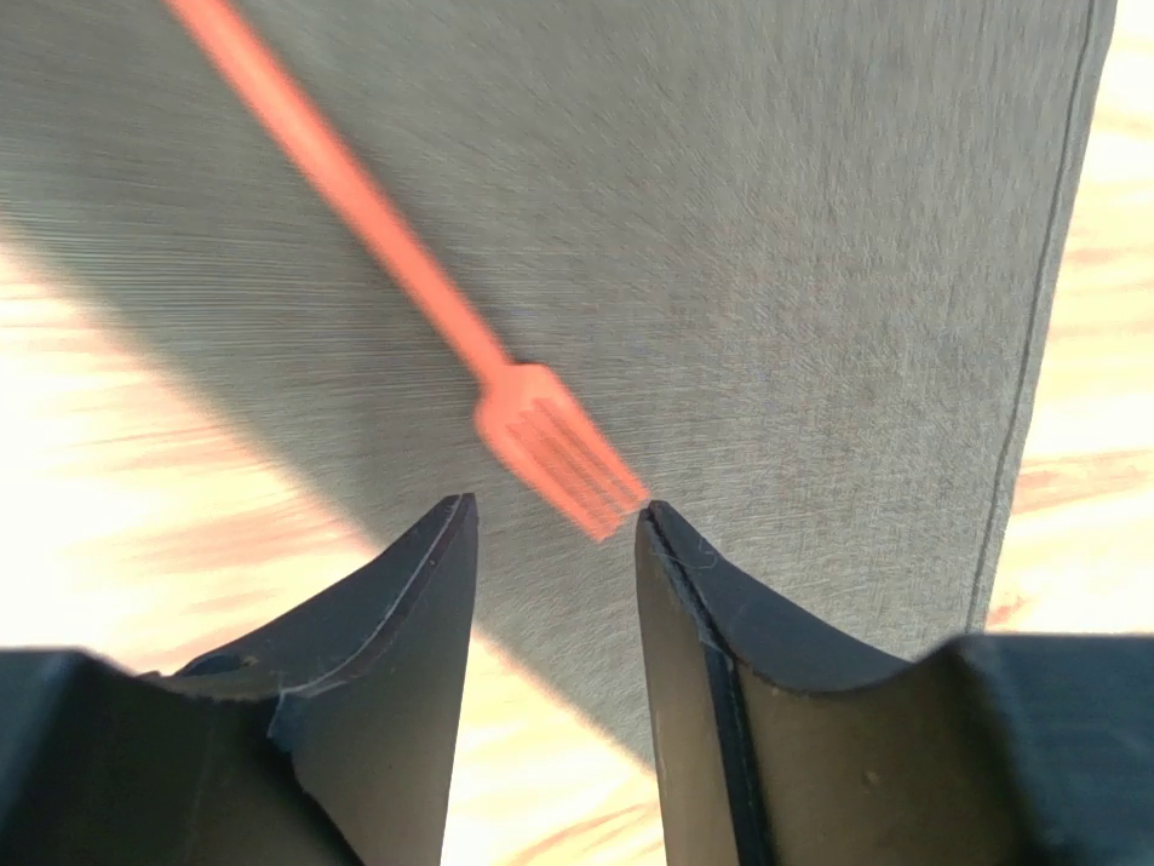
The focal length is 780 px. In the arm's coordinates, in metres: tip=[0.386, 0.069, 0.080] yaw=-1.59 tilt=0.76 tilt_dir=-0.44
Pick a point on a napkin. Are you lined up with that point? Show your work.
Napkin: at (813, 268)
Spot straight below the gripper: (475, 451)
Gap right in the picture ≈ 0.102 m
Gap up in the picture ≈ 0.046 m
Picture right, in the arm's axes = (cos(yaw), sin(yaw)) = (cos(-1.59), sin(-1.59)) = (-0.019, -1.000)
Picture up, in the arm's axes = (-sin(yaw), cos(yaw)) = (1.000, -0.019)
Move = gap right × picture right + gap up × picture up = 0.102 × (-0.019, -1.000) + 0.046 × (1.000, -0.019) = (0.044, -0.103) m
Target = tip + move = (0.386, 0.069) + (0.044, -0.103) = (0.430, -0.034) m
Distance to move = √(0.044² + (-0.103)²) = 0.112 m
Lined up (within 0.02 m)? 0.112 ≥ 0.02, so no
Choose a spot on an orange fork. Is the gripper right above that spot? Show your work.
Orange fork: at (411, 285)
Spot straight below the gripper: (475, 451)
Gap right in the picture ≈ -0.016 m
Gap up in the picture ≈ 0.043 m
Picture right, in the arm's axes = (cos(yaw), sin(yaw)) = (cos(-1.59), sin(-1.59)) = (-0.019, -1.000)
Picture up, in the arm's axes = (-sin(yaw), cos(yaw)) = (1.000, -0.019)
Move = gap right × picture right + gap up × picture up = -0.016 × (-0.019, -1.000) + 0.043 × (1.000, -0.019) = (0.043, 0.015) m
Target = tip + move = (0.386, 0.069) + (0.043, 0.015) = (0.429, 0.084) m
Distance to move = √(0.043² + 0.015²) = 0.046 m
Lined up (within 0.02 m)? 0.046 ≥ 0.02, so no
